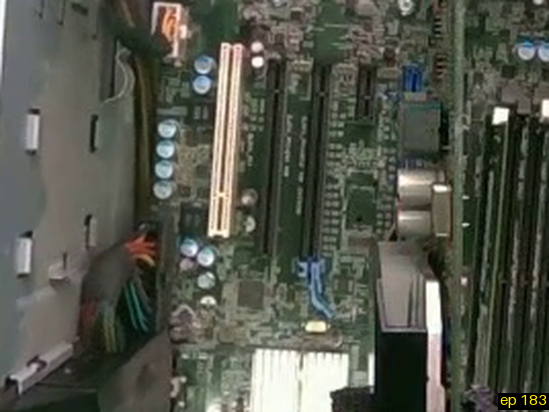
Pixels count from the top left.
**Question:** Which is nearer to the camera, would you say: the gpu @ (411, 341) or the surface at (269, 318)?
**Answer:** the gpu @ (411, 341)

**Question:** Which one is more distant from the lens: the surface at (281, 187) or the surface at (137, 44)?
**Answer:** the surface at (281, 187)

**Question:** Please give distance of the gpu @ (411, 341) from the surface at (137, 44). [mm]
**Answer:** 217 mm

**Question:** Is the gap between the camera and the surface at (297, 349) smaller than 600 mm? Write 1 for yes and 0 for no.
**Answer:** 1

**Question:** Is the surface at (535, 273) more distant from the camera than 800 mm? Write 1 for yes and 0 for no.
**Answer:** 0

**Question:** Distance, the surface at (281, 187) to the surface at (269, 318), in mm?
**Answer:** 61 mm

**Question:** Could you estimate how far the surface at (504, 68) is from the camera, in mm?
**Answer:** 360 mm

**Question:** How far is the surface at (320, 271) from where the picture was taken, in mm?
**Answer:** 367 mm

